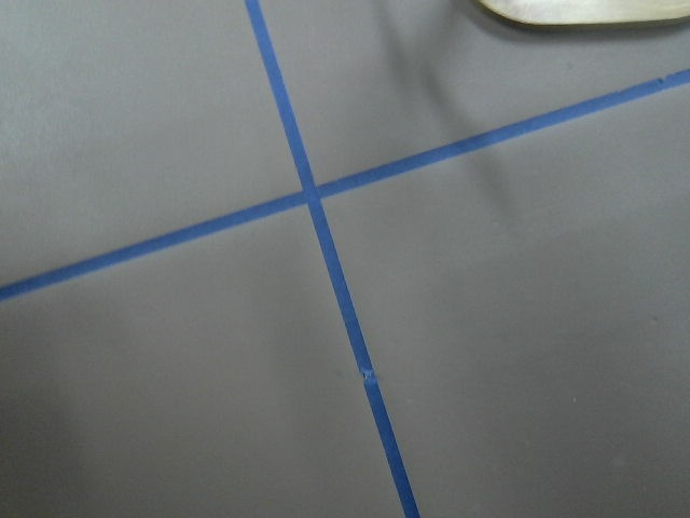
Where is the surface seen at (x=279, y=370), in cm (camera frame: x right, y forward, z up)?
(-4.6, 35.5, -7.7)

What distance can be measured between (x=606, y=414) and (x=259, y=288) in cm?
26.0

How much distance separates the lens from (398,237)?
357 millimetres

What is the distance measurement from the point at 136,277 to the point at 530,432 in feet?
0.982

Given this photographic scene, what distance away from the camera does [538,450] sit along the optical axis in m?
0.351

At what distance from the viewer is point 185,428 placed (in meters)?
0.353

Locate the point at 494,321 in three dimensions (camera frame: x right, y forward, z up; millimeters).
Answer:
(105, 355, -42)

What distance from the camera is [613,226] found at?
35.7 cm

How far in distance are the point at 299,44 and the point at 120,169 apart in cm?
15.7

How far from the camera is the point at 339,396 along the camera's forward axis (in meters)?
0.354

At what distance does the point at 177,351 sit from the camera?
35.5 cm

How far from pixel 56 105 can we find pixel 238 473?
11.60 inches

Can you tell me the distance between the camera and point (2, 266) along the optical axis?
35.8 cm

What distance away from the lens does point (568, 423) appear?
352 mm

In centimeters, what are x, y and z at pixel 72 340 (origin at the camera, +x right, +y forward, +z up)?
(-19.4, 35.6, -5.6)

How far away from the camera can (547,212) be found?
357 millimetres

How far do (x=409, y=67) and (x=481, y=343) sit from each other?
0.204m

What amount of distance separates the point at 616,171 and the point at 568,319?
0.367ft
